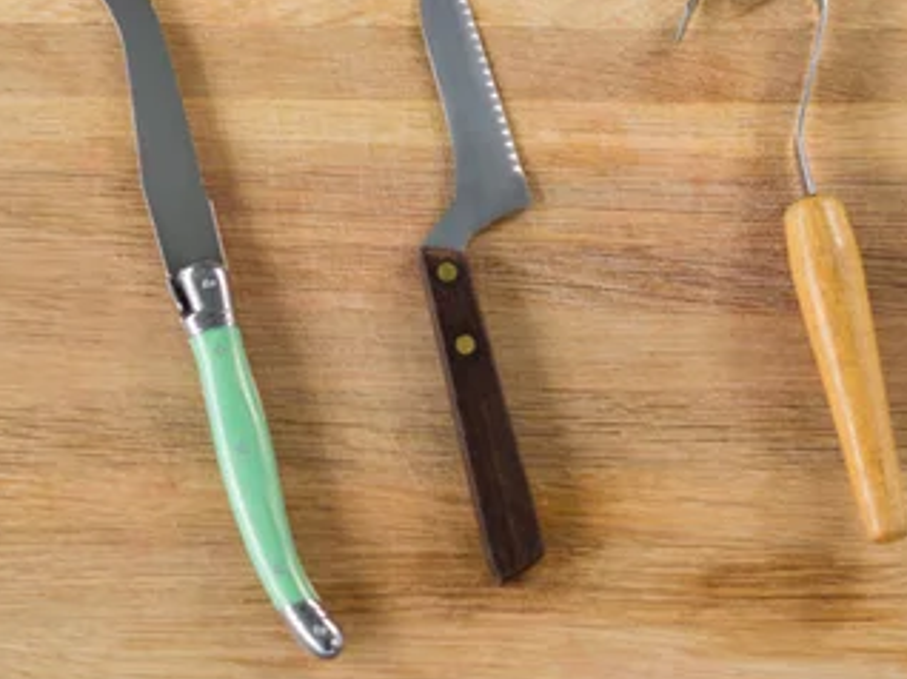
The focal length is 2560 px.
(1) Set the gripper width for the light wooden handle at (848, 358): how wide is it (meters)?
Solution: 0.018 meters.
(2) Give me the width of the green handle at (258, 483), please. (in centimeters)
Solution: 1.5 centimeters.
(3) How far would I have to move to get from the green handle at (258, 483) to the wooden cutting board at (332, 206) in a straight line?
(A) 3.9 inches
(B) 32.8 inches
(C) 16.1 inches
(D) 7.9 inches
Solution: A
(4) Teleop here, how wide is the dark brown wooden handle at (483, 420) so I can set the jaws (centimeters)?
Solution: 1.6 centimeters.
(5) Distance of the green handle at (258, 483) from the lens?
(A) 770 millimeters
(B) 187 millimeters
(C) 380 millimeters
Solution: A
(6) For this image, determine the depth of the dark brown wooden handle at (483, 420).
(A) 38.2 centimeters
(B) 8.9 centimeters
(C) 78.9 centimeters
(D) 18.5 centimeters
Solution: C
